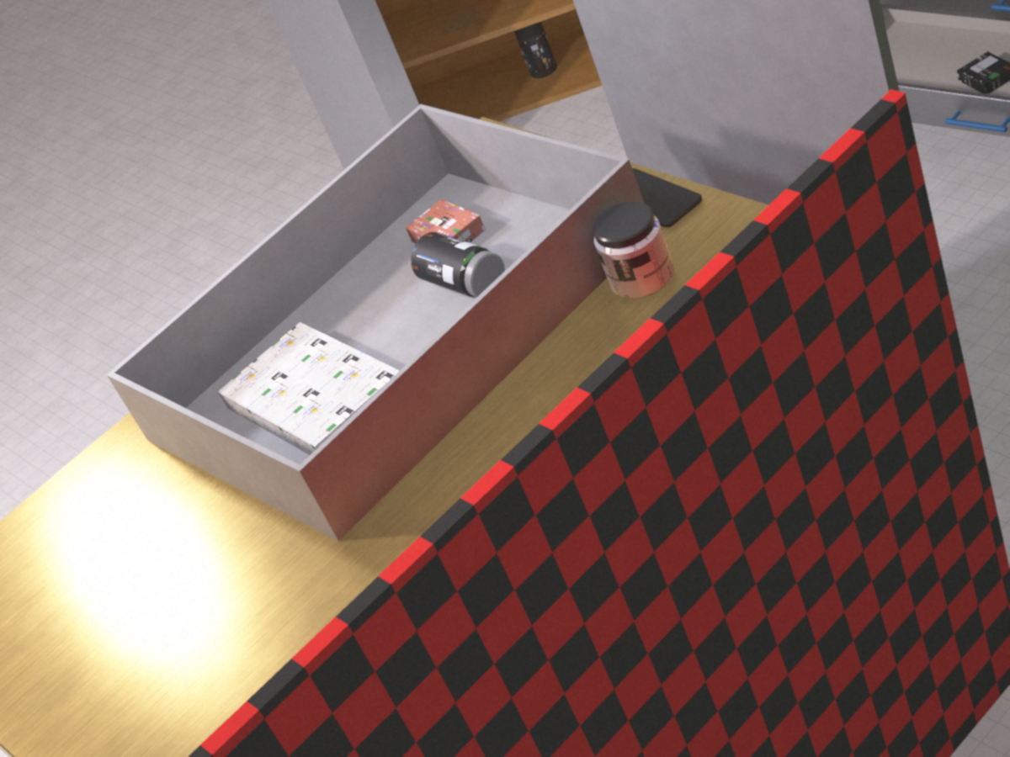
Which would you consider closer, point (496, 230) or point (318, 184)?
point (496, 230)

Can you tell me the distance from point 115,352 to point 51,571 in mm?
1814

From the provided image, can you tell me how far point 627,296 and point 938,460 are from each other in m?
0.45

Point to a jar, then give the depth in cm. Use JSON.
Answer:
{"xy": [632, 250], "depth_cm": 224.9}

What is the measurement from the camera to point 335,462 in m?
2.11

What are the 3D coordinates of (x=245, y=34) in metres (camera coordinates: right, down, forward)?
(-0.707, -0.936, 4.987)

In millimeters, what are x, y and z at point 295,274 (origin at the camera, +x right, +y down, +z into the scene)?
(-287, -142, 2504)

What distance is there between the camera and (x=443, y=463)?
2.19 meters

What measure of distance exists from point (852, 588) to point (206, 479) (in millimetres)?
822

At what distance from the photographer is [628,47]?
2791 millimetres

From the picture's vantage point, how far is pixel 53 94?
5.10 m

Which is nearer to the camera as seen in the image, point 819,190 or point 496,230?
point 819,190

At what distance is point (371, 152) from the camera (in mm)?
2540

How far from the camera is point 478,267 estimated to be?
2359mm

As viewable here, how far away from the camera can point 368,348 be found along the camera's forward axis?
2403mm

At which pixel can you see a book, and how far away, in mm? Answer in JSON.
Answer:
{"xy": [305, 387], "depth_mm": 2332}

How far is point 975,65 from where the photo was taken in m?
3.54

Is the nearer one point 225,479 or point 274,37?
point 225,479

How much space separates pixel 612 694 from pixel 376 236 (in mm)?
848
